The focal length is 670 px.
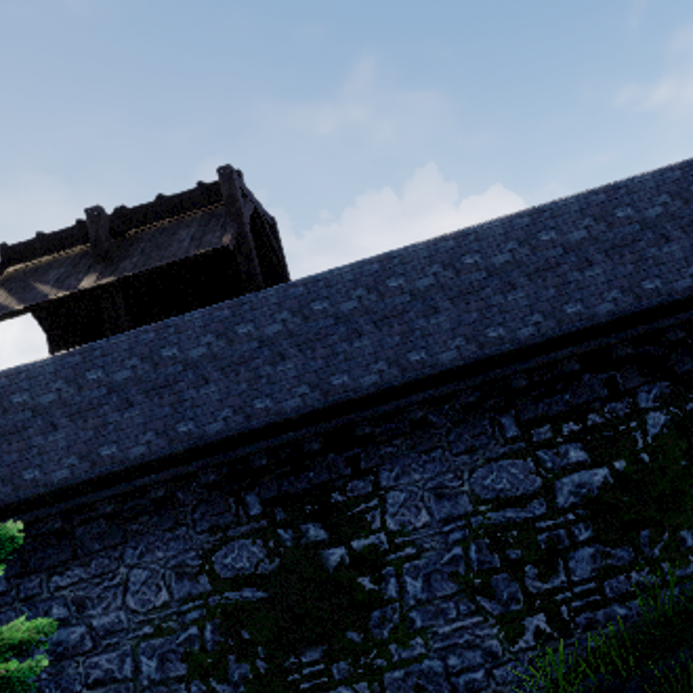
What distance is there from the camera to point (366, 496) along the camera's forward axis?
41.1 ft

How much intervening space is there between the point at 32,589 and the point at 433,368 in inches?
337

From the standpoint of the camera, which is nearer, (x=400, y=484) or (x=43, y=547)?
(x=400, y=484)

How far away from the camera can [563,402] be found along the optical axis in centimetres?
1207

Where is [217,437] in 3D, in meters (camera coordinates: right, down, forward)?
(-2.29, 1.68, 12.80)

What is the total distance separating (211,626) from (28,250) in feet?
32.8

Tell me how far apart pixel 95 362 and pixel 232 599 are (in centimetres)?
519

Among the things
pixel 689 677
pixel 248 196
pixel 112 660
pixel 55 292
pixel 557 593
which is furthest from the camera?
pixel 248 196

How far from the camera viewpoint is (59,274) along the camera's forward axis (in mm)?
15565

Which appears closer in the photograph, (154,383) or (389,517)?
(389,517)

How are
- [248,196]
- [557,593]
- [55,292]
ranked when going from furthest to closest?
[248,196] → [55,292] → [557,593]

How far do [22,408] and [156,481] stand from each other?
307 cm

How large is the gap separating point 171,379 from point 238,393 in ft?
4.44

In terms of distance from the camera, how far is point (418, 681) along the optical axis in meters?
11.6

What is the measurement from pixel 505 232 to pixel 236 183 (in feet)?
19.8

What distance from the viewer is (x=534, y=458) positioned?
12.0m

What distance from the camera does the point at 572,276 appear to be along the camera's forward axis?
1203cm

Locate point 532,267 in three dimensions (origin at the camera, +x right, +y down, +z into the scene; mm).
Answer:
(3509, -1478, 12235)

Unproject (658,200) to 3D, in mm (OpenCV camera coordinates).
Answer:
(5889, -2759, 11969)

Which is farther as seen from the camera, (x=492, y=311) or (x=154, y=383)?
(x=154, y=383)

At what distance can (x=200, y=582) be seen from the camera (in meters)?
12.9

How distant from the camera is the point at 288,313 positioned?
13.1 m

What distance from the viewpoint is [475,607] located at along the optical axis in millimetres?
11685
